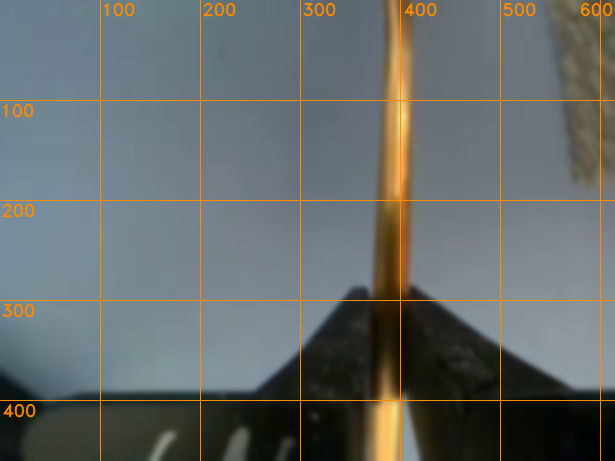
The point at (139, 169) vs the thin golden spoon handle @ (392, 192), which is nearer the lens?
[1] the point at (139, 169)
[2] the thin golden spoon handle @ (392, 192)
2

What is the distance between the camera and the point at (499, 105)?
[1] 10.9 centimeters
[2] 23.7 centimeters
1

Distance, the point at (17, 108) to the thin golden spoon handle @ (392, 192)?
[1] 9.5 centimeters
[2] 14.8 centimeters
1

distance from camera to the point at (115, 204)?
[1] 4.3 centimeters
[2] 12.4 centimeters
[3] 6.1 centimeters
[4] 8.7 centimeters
2

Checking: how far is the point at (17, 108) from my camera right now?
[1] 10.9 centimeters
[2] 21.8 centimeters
1

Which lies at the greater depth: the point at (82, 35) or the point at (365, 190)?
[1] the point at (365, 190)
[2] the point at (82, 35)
1

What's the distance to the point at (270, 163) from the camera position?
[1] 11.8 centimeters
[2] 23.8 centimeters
1

